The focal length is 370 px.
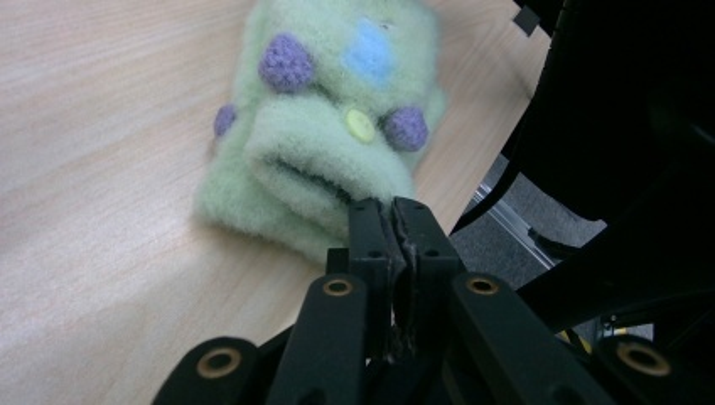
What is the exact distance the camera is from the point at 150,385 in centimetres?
9.1

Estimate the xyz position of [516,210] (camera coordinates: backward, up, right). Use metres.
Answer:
(-1.268, -0.029, 0.561)

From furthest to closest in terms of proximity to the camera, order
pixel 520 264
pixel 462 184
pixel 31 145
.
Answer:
pixel 520 264 > pixel 462 184 > pixel 31 145

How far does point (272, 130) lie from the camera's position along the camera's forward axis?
10.1 cm

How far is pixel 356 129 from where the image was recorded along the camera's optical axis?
0.10 metres

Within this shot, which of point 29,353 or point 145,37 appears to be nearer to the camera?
point 29,353

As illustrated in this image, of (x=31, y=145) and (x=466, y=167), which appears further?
(x=466, y=167)

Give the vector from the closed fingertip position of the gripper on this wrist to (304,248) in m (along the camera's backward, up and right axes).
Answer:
(-0.006, -0.009, -0.027)

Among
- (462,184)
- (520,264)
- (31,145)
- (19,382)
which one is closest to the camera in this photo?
(19,382)

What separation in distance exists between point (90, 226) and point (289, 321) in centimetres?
6.3

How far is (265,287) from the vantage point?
0.381 feet

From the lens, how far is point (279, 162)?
4.15 inches

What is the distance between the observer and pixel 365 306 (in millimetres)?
63

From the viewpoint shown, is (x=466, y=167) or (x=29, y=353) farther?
(x=466, y=167)

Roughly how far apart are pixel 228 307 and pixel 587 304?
0.35 metres

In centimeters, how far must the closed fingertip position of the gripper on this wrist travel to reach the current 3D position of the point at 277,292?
4.3

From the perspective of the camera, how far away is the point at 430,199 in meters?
0.17

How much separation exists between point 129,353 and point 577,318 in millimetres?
393

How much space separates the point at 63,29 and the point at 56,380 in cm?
11.4

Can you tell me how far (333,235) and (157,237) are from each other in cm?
5.3

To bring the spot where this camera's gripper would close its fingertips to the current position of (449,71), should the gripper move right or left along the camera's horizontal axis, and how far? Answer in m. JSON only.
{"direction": "right", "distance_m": 0.048}

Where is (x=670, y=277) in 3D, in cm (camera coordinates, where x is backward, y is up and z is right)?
(-28.4, -6.0, 24.7)

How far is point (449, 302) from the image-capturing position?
0.07 metres

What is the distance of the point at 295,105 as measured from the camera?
107 millimetres

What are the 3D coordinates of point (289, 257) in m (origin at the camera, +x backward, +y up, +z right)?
(-0.123, -0.019, -0.022)

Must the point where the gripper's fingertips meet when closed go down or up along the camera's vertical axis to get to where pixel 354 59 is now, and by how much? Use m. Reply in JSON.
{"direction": "up", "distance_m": 0.051}

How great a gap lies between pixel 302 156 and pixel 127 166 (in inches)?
2.28
